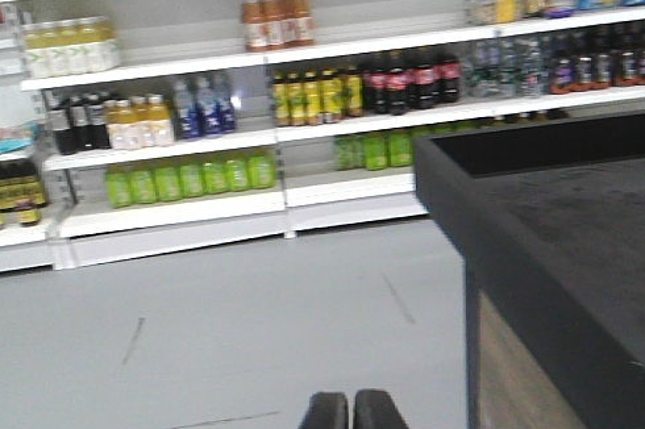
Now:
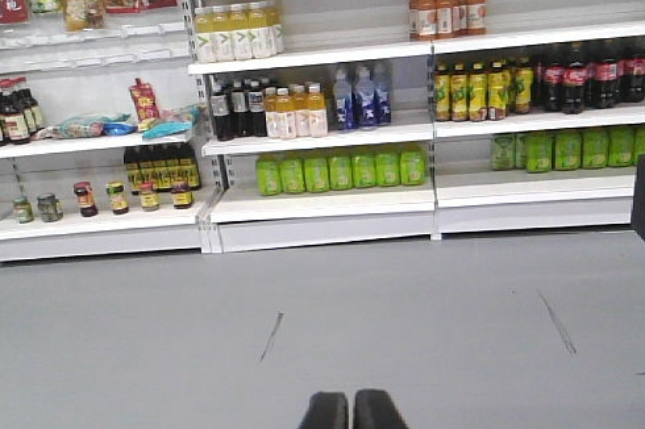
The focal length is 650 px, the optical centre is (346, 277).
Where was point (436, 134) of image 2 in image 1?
[278, 139]
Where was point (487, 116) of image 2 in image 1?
[324, 120]
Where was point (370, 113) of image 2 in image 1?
[214, 122]
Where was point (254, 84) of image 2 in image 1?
[94, 98]
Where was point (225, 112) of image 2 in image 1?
[66, 127]
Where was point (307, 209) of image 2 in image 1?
[161, 218]
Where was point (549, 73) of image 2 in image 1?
[374, 79]
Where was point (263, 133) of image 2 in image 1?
[108, 145]
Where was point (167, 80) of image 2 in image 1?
[1, 98]
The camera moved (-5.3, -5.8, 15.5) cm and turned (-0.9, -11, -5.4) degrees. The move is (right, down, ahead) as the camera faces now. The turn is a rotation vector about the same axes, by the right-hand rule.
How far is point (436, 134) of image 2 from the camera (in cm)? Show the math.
Same point in image 1: (278, 139)
Lens distortion: small
Corrected for the turn = (278, 139) rotated by (0.9, 11, 5.4) degrees = (417, 128)
Shift in x = 417 - 436 = -19 px
Pixels from centre = 417 - 346 = 71 px
Depth = (focal length · move right - pixels from centre · move ahead) / shift = (650 · (-5.3) - 71 · 15.5) / (-19) = (-3445 - 1100.5) / (-19) = -4545.5 / (-19) = 239.2 cm
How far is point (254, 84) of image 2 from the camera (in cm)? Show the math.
Same point in image 1: (94, 98)
Lens distortion: small
Corrected for the turn = (94, 98) rotated by (0.9, 11, 5.4) degrees = (245, 80)
Shift in x = 245 - 254 = -9 px, too small to triangulate
Depth ≈ 251.3 cm
